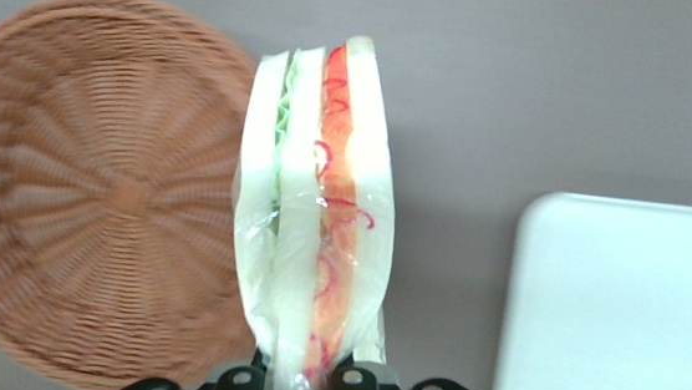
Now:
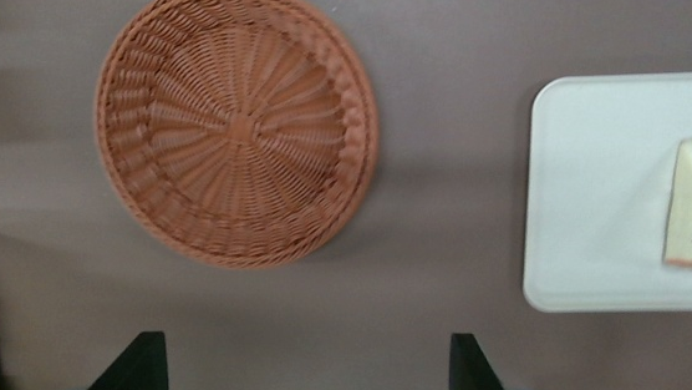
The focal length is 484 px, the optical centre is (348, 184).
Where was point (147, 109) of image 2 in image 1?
[9, 151]
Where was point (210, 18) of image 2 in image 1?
[107, 45]
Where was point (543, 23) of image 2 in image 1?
[548, 117]
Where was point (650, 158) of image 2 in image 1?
[670, 313]
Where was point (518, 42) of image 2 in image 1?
[513, 137]
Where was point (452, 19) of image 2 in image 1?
[431, 94]
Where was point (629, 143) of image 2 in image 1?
[644, 289]
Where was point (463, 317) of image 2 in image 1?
out of view
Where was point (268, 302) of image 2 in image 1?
out of view
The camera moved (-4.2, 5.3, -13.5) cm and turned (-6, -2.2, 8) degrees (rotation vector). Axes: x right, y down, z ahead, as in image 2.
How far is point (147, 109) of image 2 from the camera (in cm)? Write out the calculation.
Same point in image 1: (9, 151)
Lens distortion: small
Corrected for the turn = (9, 151) rotated by (6, 2.2, -8) degrees = (29, 147)
Disparity in x = 29 - 147 = -118 px
Pixels from centre = 29 - 348 = -319 px
Depth = (focal length * move right - pixels from centre * move ahead) / disparity = (484 * (-4.2) - (-319) * (-13.5)) / (-118) = (-2032.8 - 4306.5) / (-118) = -6339.3 / (-118) = 53.7 cm
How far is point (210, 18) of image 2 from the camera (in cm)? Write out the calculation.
Same point in image 1: (107, 45)
Lens distortion: small
Corrected for the turn = (107, 45) rotated by (6, 2.2, -8) degrees = (102, 26)
Disparity in x = 102 - 210 = -108 px
Pixels from centre = 102 - 348 = -246 px
Depth = (focal length * move right - pixels from centre * move ahead) / disparity = (484 * (-4.2) - (-246) * (-13.5)) / (-108) = (-2032.8 - 3321) / (-108) = -5353.8 / (-108) = 49.6 cm
